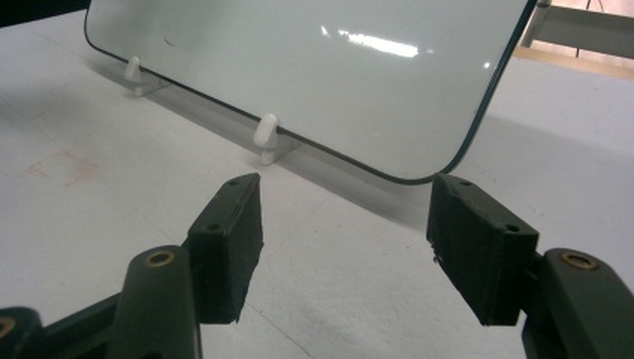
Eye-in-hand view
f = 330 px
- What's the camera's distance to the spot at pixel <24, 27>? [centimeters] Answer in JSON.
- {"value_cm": 44.3}
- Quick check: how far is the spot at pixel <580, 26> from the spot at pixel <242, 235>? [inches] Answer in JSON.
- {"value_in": 69.8}
